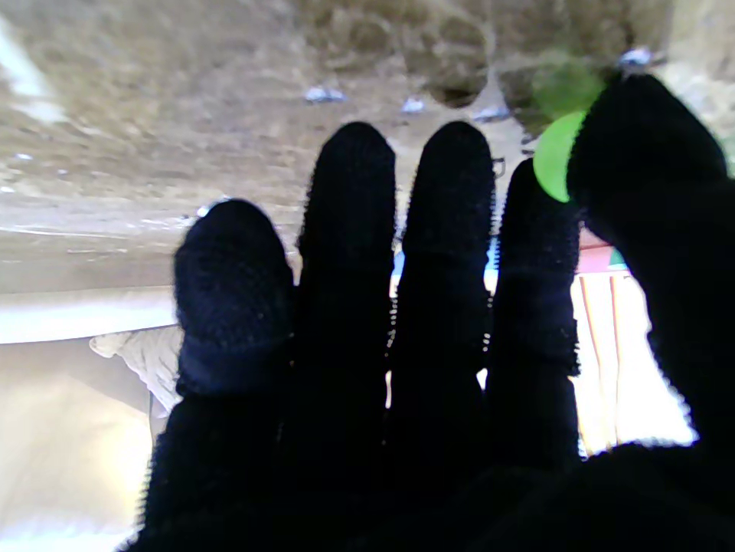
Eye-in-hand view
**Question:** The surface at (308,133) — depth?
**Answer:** 10.3cm or so.

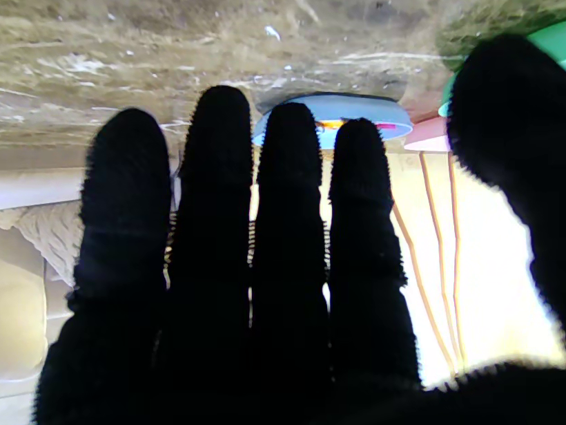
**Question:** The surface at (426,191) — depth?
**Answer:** 78.4cm or so.

